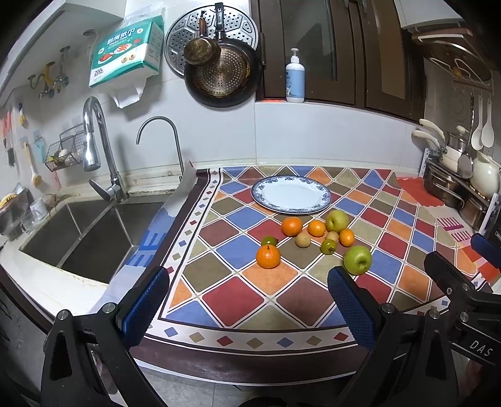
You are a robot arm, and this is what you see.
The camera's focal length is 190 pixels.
**To get the green apple at pixel 357,260 over to the orange at pixel 268,255, would it have to go right or left in the image?
[1] right
[2] left**
[2]

**Compared to the green apple at pixel 357,260, is the plate at pixel 284,194 down or up on screen?
[1] down
[2] up**
[2]

**Is the orange at pixel 268,255 more than 5.3 cm wide?
[1] Yes
[2] No**
[2]

**Does the plate at pixel 284,194 lie closer to the camera than the orange at pixel 268,255, or farther from it?
[1] closer
[2] farther**
[2]

**Does the green apple at pixel 357,260 lie closer to the camera than the plate at pixel 284,194, or farther from it?
[1] farther
[2] closer**
[2]

